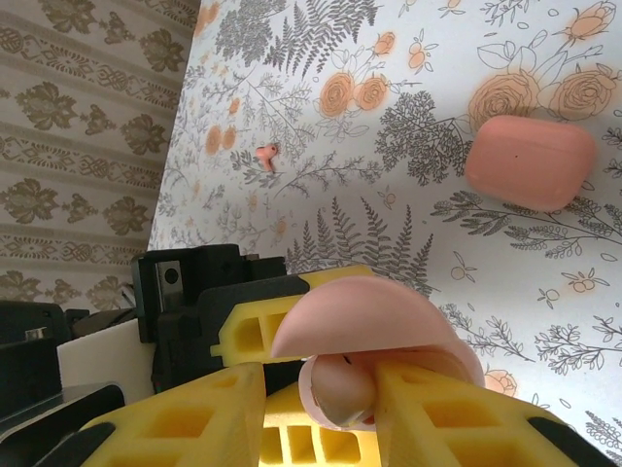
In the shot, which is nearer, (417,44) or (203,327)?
(203,327)

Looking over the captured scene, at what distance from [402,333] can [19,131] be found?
649 millimetres

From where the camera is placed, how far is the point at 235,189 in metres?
0.434

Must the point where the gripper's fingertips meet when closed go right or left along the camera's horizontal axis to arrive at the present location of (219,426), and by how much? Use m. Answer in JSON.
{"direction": "left", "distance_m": 0.017}

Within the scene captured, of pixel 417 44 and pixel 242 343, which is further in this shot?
pixel 417 44

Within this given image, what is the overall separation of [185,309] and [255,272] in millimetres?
44

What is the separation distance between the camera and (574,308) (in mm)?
187

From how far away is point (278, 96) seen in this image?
396 millimetres

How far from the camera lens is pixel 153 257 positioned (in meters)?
0.154

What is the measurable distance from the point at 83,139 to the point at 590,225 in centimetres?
65.1

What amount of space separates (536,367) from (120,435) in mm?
204

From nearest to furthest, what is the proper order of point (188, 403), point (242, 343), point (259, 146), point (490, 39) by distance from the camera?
point (188, 403), point (242, 343), point (490, 39), point (259, 146)

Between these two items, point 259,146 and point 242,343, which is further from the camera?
point 259,146

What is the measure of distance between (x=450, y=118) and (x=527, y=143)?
0.066 meters

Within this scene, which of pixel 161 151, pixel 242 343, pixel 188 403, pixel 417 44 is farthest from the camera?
pixel 161 151

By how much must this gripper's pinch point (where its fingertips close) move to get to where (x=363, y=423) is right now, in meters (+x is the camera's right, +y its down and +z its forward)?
(0.011, 0.012, 0.001)

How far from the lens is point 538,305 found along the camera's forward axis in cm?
19.9

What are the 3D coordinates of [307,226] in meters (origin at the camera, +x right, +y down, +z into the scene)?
(-0.006, -0.006, 0.338)

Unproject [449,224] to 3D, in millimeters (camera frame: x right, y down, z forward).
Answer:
(86, -6, 241)

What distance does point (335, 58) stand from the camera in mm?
338

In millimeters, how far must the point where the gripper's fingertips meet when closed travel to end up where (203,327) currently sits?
59

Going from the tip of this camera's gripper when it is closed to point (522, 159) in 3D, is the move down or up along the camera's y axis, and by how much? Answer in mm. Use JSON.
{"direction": "up", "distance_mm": 74}

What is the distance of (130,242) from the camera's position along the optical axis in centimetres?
66.4

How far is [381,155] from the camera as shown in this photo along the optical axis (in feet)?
0.943

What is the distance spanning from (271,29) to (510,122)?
1.037 feet

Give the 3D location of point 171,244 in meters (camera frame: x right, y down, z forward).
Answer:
(-0.204, 0.016, 0.544)

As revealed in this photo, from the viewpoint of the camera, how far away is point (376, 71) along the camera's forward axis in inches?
11.87
